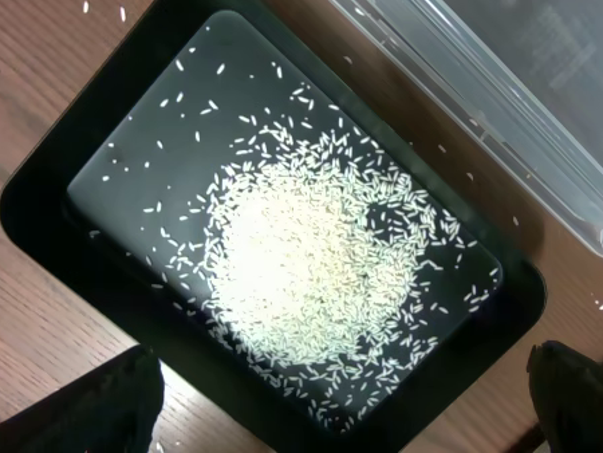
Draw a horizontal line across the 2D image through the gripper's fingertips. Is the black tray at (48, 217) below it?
no
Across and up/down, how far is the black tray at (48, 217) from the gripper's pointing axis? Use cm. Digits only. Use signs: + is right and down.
-17.7, 4.5
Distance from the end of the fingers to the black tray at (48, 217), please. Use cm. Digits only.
24.4
